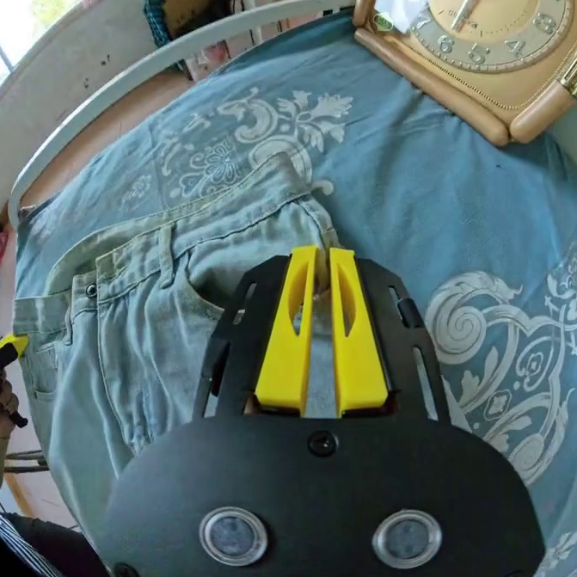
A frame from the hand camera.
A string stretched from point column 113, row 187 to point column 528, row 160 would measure 64.8 cm.
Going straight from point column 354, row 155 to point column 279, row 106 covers 15.6 cm.
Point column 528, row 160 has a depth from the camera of 19.2 cm.
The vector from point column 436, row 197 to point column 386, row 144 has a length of 9.4 cm.
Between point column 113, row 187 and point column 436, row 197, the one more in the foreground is point column 436, row 197.
